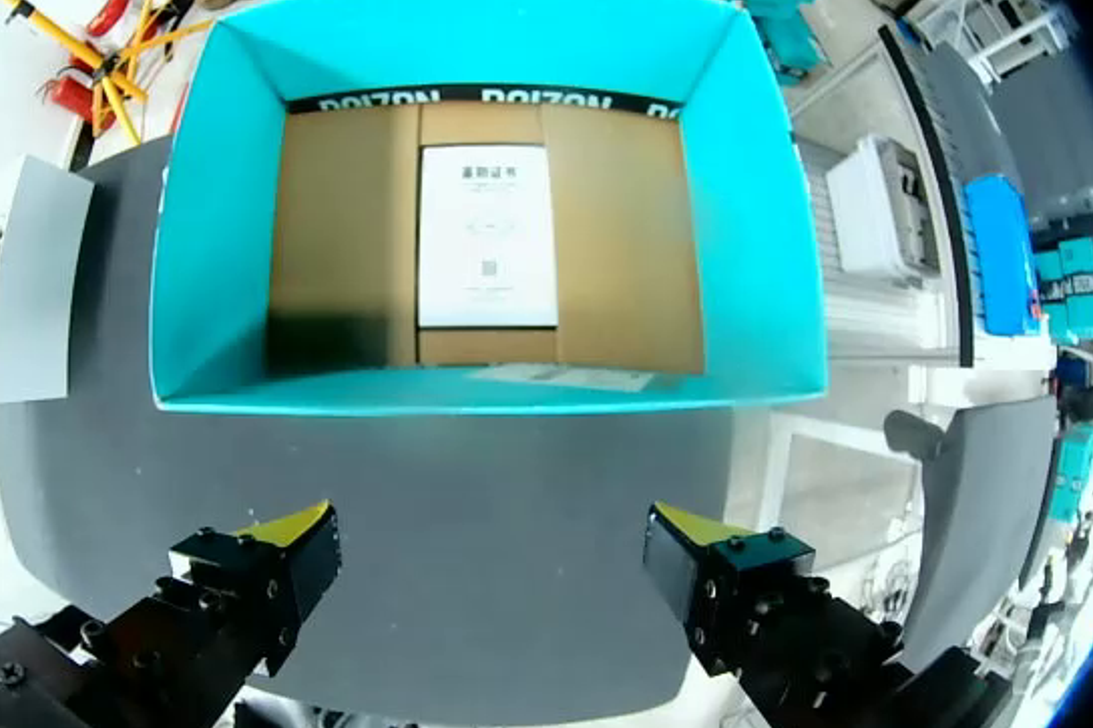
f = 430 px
Viewed in portrait after an anticlockwise quarter-turn, does the teal shoebox lie toward the top or bottom?
a) bottom
b) top
a
If a hook dragged the teal shoebox horizontally until it reached the nearer side edge of the picture, would it move left or right?
a) right
b) left
b
